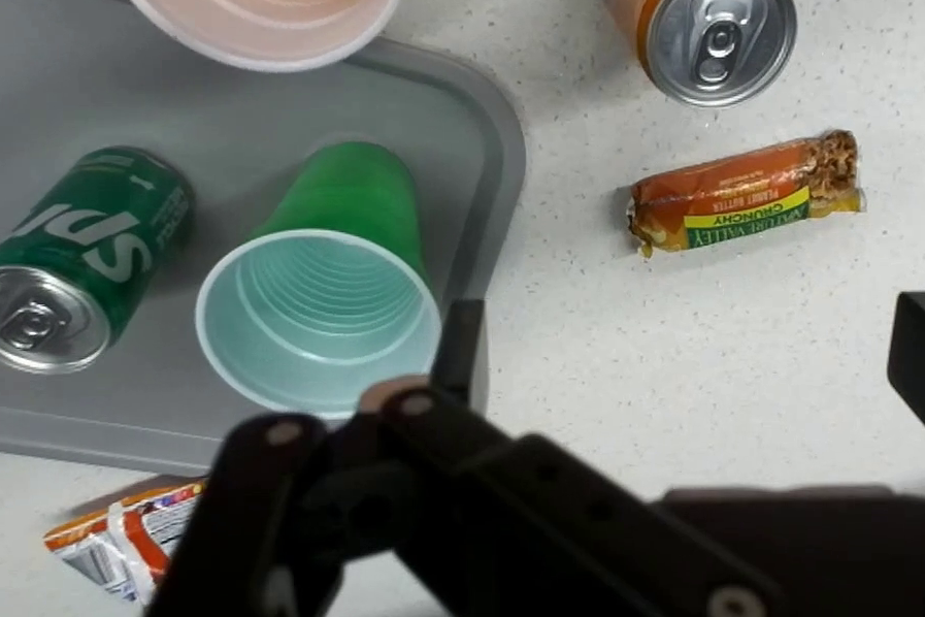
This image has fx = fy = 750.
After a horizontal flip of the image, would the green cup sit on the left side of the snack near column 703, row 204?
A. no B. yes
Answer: A.
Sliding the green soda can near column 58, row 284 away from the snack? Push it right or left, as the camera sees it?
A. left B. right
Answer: A.
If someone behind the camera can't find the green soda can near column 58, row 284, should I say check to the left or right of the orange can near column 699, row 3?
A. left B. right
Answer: A.
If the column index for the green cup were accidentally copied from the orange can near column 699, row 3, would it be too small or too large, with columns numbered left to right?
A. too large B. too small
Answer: A.
